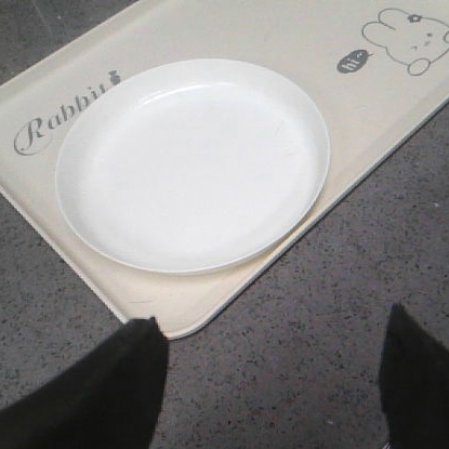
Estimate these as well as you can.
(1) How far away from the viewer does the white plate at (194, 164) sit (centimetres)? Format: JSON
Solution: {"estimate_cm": 37.2}
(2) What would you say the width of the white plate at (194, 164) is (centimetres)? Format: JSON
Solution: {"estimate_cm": 18.3}
